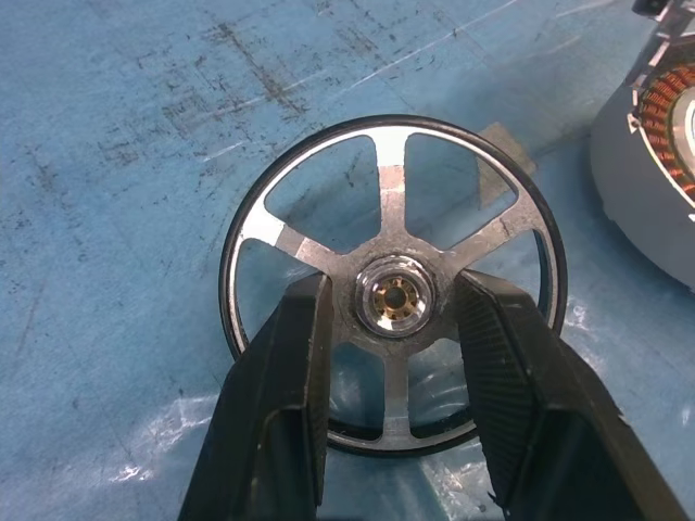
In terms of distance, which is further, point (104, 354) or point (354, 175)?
point (354, 175)

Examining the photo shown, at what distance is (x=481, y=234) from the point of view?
0.380 ft

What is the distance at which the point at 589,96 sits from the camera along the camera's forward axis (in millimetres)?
171

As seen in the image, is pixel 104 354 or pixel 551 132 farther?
pixel 551 132

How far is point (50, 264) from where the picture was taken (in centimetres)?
12.9

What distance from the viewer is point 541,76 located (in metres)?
0.174

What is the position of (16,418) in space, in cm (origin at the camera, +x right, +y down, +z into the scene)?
(-8.8, 4.2, 11.2)

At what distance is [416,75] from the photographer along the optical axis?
6.65 inches

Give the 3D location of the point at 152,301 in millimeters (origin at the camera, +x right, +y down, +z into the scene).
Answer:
(-58, 12, 126)

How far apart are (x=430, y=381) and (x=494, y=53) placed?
0.139 meters

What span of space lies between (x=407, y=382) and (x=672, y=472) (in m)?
0.078

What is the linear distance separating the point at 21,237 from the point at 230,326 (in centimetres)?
7.2

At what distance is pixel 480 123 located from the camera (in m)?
0.162

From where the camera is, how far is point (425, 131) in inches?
4.50

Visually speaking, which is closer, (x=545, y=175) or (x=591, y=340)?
(x=591, y=340)

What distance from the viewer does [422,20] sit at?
181 mm

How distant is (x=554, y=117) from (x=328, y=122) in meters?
0.088

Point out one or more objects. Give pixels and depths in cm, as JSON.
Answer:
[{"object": "spoked rotor", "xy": [393, 300], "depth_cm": 11.0}]
